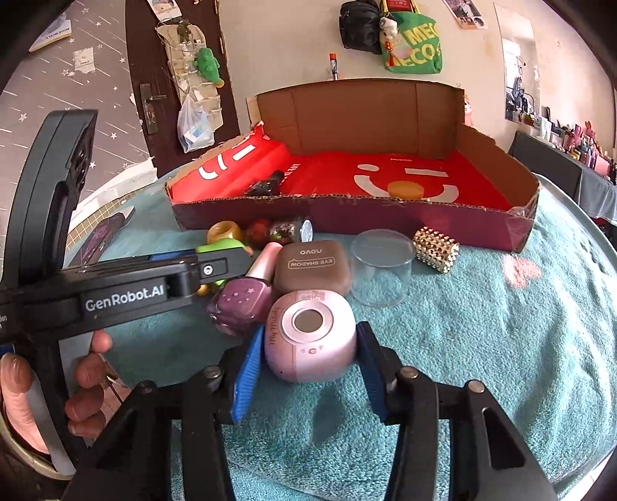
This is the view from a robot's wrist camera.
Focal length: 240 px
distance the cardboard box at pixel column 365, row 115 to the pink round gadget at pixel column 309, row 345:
14.8 in
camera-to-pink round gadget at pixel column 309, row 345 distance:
3.8 in
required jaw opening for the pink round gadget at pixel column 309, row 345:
1.6 in
